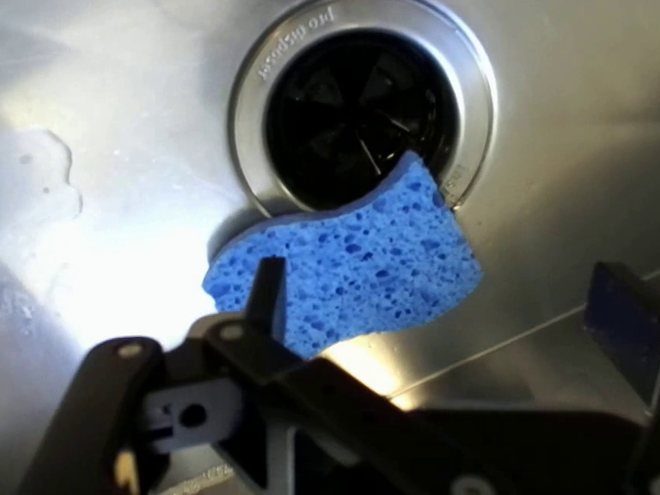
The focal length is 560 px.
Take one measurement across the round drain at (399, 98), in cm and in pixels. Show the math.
True span ≈ 11.4 cm
Endpoints: (232, 106), (492, 94)
Span in pixels = √((492 - 232)² + (106 - 94)²) = 260 px
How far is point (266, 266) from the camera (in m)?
0.150
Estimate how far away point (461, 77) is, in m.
0.246
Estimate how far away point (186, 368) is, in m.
0.112
